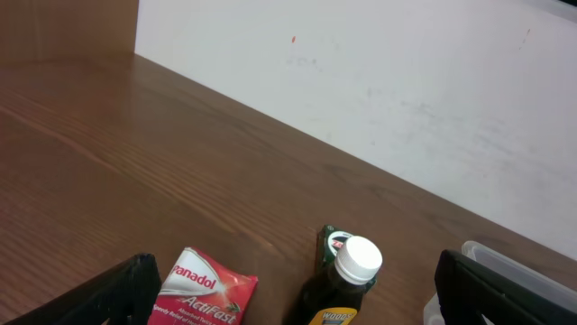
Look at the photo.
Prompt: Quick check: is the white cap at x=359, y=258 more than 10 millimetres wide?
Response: yes

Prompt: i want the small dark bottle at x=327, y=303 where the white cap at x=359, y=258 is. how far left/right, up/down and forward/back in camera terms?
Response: right: 20 millimetres, up: 38 millimetres, back: 13 millimetres

